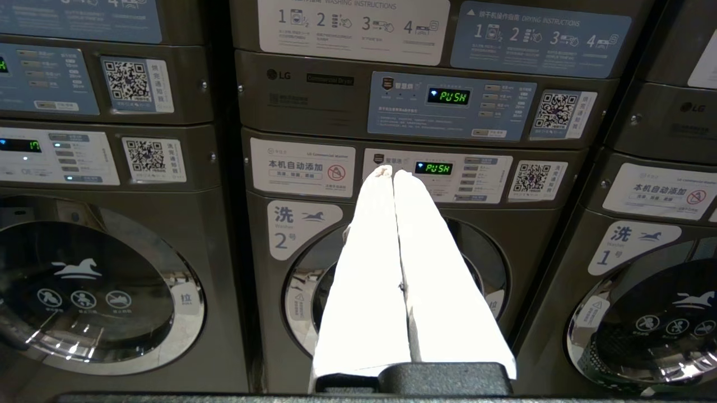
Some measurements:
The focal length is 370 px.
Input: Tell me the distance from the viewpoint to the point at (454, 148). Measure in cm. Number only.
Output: 64.6
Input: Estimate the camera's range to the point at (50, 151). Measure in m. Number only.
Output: 0.624
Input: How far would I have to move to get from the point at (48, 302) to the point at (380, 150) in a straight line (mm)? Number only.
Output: 835
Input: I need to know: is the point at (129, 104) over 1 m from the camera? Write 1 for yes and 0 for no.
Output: 0
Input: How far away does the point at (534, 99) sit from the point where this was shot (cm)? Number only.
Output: 61.1
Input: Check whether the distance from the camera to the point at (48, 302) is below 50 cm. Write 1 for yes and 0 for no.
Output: 0
